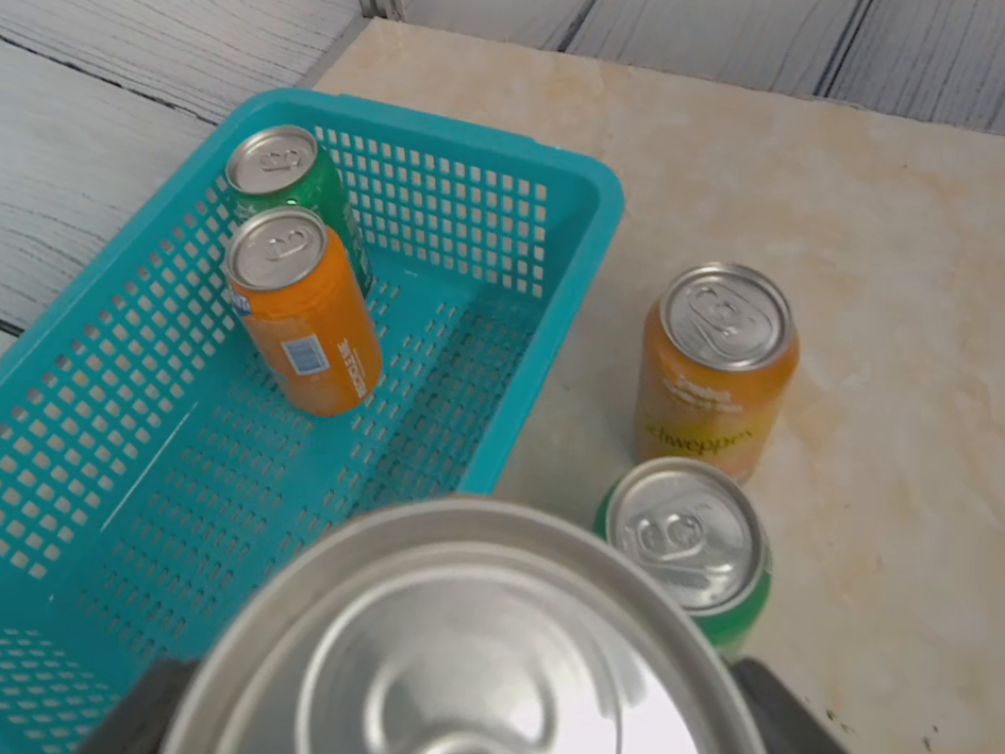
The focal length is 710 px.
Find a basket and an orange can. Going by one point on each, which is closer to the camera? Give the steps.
Basket: at (65, 547), depth ≈ 39.0 cm
Orange can: at (292, 281), depth ≈ 34.3 cm
Depths: 34.3 < 39.0
Answer: orange can
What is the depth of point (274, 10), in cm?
61.8
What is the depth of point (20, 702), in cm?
29.1
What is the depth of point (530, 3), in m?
0.647
